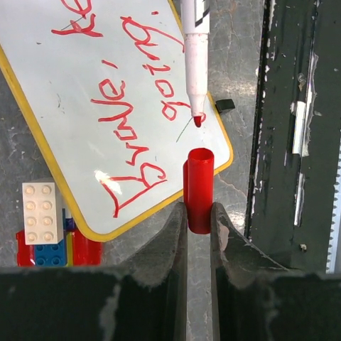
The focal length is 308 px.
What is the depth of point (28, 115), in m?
0.220
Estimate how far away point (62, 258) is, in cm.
33.1
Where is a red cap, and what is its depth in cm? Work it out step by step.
Location: (199, 186)
Edge pixels: (183, 191), (213, 191)
Size in the image = 213 - 183 = 30 px
Real size ≈ 1.3 cm
Depth = focal length · real size / size in the image = 308 · 1.3 / 30 = 13.3 cm
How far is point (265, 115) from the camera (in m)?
0.406
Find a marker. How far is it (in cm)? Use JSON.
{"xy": [194, 64], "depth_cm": 11.0}
